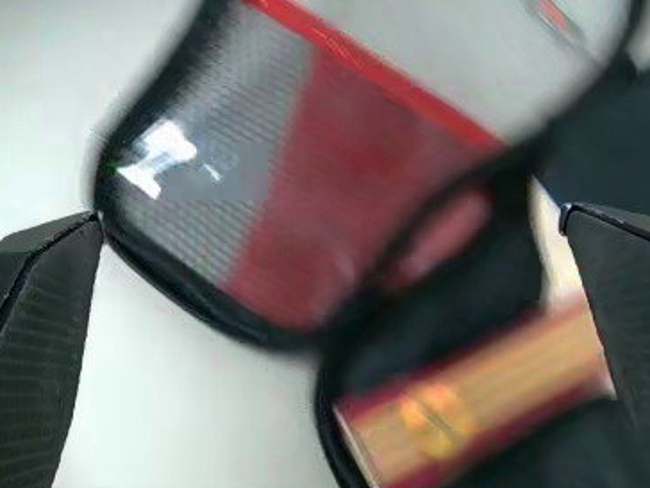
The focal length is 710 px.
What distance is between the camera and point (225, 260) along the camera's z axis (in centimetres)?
25.1

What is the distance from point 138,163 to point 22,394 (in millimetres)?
200

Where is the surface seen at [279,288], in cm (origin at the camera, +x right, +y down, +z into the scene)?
(-1.6, 1.5, 24.6)

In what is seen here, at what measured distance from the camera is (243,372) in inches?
9.47

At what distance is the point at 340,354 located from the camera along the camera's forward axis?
9.34 inches

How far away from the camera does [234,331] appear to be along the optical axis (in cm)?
24.4

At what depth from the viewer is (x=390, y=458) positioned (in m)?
0.21

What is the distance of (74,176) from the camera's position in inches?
10.66

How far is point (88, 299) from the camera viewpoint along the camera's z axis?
100mm

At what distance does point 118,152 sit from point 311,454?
13.0 cm

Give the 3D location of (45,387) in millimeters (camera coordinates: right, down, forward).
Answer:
(-32, 16, 81)

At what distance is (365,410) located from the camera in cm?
21.7

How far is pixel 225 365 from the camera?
241 millimetres

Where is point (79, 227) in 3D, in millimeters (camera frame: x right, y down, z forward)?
(-34, -2, 95)
